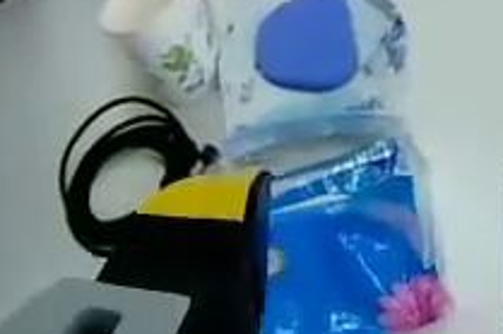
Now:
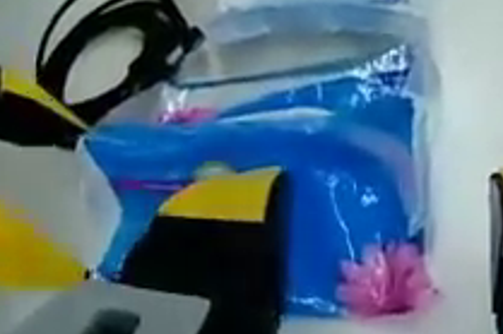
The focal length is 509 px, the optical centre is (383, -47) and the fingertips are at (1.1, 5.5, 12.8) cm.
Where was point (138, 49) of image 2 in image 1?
[160, 169]
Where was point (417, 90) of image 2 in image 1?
[408, 169]
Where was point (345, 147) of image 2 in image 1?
[360, 217]
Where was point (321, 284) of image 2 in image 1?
[363, 313]
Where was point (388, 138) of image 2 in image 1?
[394, 206]
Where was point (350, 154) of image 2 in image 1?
[365, 222]
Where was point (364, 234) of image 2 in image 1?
[391, 276]
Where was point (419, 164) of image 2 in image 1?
[424, 220]
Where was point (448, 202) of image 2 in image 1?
[450, 245]
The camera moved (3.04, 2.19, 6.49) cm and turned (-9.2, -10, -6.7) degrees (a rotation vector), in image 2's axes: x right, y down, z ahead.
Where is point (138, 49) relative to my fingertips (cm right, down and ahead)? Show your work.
Same point in image 1: (160, 169)
Lens distortion: too large to triangulate
Depth: about 26.0 cm
Right of the camera: about -13.8 cm
Down from the camera: about 5.4 cm
Offset = (right, down, depth) - fingertips = (-13.8, 5.4, 26.0) - (1.1, 5.5, 12.8) = (-14.9, -0.1, 13.2) cm
If I closed now, would that point be between the fingertips? no
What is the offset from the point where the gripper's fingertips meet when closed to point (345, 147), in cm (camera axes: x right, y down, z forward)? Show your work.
Same point in image 1: (360, 217)
Lens distortion: significant, but it mostly cancels in the depth
With the camera's turn undone = (360, 217) rotated by (9.2, 10, 6.7) degrees = (424, 122)
Disparity in x = 424 - 345 = 79 px
Pixels from centre = 424 - 383 = 41 px
Depth = (focal length * move right - pixels from centre * move ahead) / disparity = (509 * 3.04 - 41 * 6.49) / 79 = (1547.36 - 266.09) / 79 = 1281.27 / 79 = 16.2 cm
Right of the camera: about -1.3 cm
Down from the camera: about 6.6 cm
Offset = (right, down, depth) - fingertips = (-1.3, 6.6, 16.2) - (1.1, 5.5, 12.8) = (-2.4, 1.1, 3.4) cm
If I closed now, would that point be between the fingertips? no
